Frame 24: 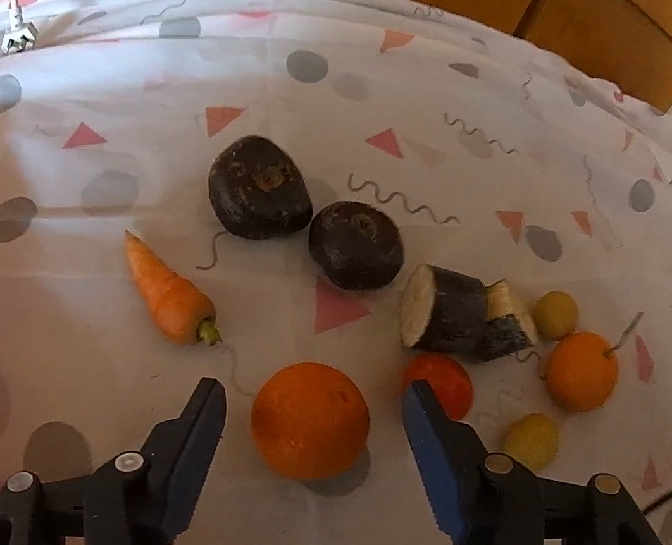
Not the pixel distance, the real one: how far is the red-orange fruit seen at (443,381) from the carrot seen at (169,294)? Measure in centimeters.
10.7 centimetres.

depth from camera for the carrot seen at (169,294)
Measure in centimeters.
13.3 centimetres.

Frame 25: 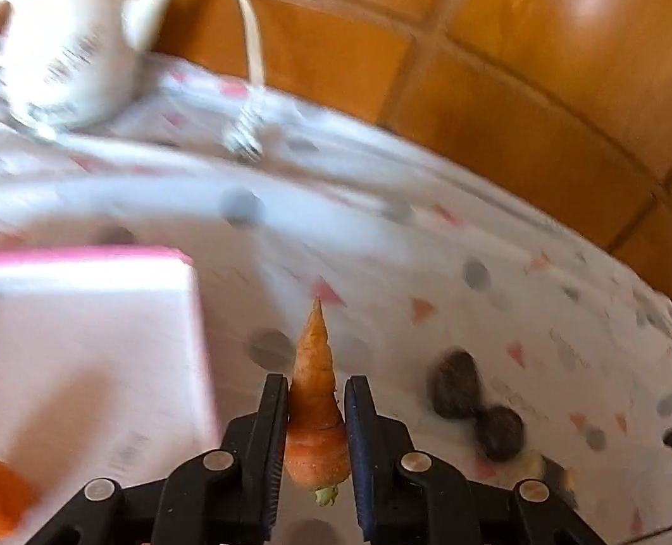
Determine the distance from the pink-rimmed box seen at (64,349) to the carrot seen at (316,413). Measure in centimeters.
16.9 centimetres.

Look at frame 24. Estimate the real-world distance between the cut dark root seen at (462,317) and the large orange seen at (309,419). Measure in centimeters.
7.4 centimetres.

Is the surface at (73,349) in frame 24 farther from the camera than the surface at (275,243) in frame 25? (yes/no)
No.

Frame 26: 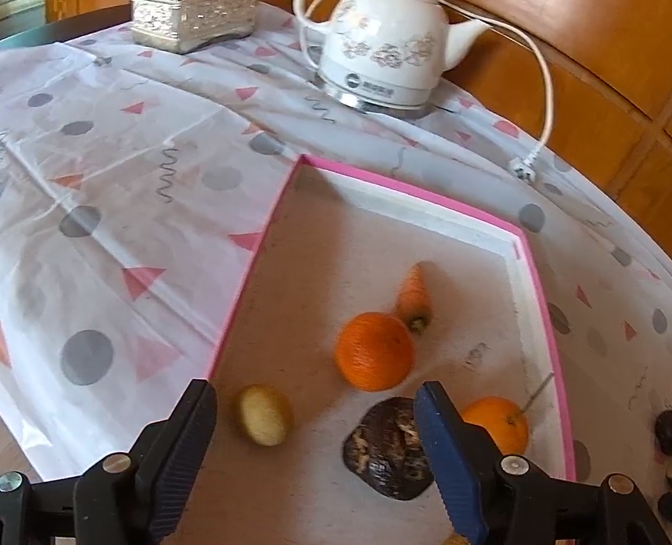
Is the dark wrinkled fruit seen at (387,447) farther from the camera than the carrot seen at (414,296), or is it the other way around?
The carrot.

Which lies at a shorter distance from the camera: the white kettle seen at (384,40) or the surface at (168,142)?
The surface at (168,142).

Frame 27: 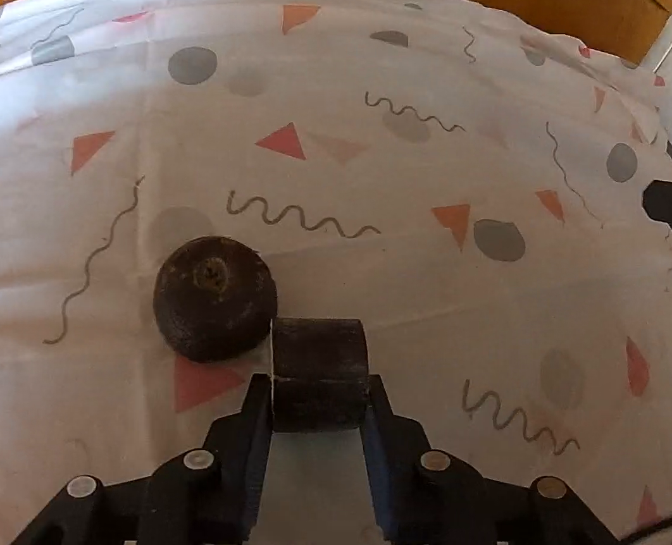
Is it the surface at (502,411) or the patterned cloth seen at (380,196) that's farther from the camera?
The patterned cloth seen at (380,196).

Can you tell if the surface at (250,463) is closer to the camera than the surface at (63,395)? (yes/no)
Yes.

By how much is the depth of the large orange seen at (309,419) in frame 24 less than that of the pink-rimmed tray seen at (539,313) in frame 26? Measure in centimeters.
12.8 centimetres.

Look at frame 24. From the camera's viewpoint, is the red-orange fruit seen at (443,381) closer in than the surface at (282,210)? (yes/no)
Yes.

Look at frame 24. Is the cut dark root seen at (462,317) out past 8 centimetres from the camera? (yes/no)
Yes.

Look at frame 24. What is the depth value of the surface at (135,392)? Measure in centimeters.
12.5 centimetres.

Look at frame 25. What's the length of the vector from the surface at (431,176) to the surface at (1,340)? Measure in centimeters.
41.9 centimetres.

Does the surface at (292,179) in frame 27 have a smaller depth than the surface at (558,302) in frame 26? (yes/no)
Yes.

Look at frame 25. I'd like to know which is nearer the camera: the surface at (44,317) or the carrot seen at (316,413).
The carrot seen at (316,413).

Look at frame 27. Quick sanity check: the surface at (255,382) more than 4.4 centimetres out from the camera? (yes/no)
Yes.

